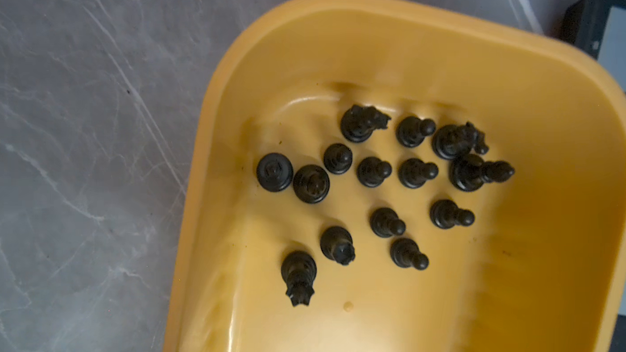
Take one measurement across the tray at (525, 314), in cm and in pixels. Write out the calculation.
Real size ~ 16.6 cm
Opposite edges: (182, 223), (622, 292)
Size in pixels = sqrt((622 - 182)**2 + (292 - 223)**2) = 445 px
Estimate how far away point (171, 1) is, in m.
0.162
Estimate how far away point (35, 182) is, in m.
0.166
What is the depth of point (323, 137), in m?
0.166
